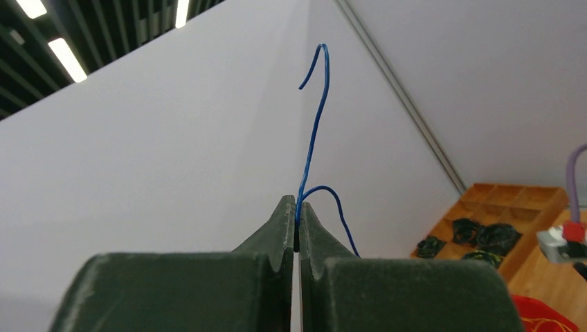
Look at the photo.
depth of the spot at (295, 88) (millimetres) ... 813
estimated depth of the spot at (253, 39) (millimetres) ... 769
farther item, the spot at (89, 173) vs the spot at (68, 25) ... spot at (68, 25)
the spot at (505, 106) depth estimate (millimetres) ... 774
nearest pick (the spot at (21, 263), the spot at (134, 34)) ... spot at (21, 263)
the spot at (21, 263) distance from the spot at (295, 88) (millimetres) ... 692
